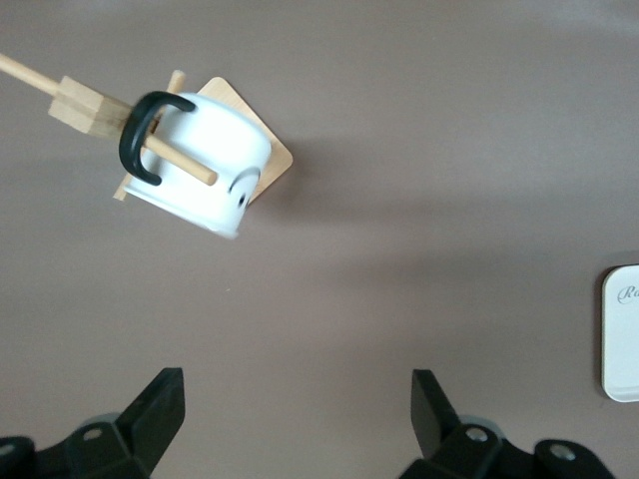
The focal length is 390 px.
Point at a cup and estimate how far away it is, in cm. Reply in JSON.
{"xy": [212, 134], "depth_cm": 27.3}
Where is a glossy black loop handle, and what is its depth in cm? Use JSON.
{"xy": [143, 114], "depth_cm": 24.9}
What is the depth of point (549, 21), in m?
0.545
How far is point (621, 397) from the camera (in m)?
0.610
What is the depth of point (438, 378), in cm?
61.0
